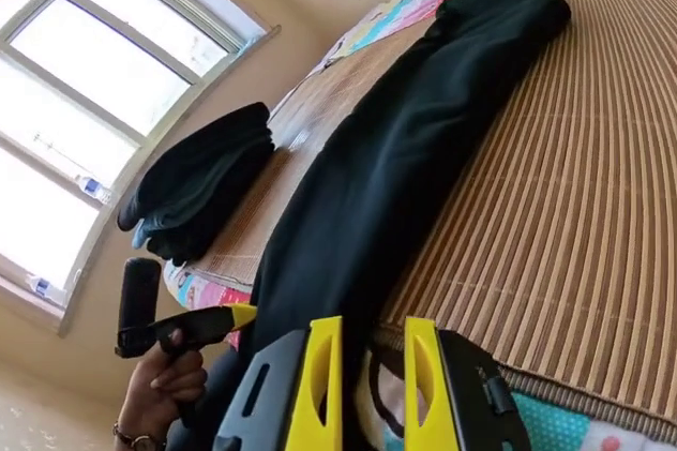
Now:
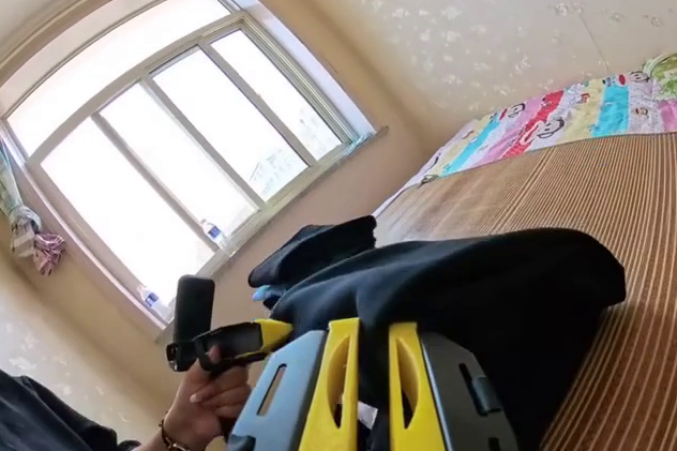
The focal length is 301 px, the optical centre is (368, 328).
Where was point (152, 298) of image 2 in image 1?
[42, 285]
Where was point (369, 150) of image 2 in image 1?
[259, 53]
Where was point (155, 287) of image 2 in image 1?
[43, 271]
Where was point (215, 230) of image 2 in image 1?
[93, 184]
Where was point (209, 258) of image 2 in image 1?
[95, 218]
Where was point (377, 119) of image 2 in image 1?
[267, 19]
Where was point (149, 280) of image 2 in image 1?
[37, 265]
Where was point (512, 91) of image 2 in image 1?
out of view
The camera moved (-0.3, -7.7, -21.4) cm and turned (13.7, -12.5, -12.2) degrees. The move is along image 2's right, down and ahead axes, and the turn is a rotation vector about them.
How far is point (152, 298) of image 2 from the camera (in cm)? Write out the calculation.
Same point in image 1: (42, 285)
Lens distortion: too large to triangulate
Depth ≈ 159.9 cm
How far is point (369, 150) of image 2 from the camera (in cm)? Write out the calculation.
Same point in image 1: (259, 53)
Lens distortion: too large to triangulate
Depth ≈ 196.8 cm
